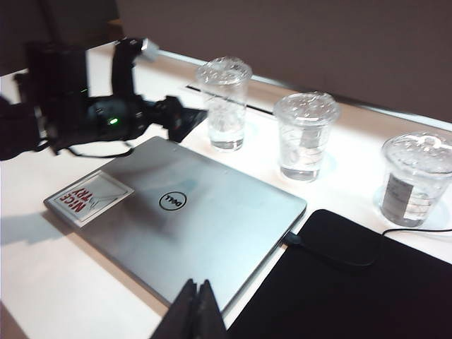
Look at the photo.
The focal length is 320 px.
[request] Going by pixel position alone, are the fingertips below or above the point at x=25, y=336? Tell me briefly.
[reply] In the image, the fingertips are above the point at x=25, y=336.
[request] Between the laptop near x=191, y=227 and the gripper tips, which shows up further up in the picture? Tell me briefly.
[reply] In the picture, the laptop near x=191, y=227 appears further up.
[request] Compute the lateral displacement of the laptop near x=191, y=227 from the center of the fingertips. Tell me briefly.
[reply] About 48mm left, I think.
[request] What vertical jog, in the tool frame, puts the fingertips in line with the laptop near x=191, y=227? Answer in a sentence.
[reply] It's 209mm down in the gripper's frame.
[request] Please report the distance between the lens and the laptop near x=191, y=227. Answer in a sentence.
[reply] I'd say 429mm.
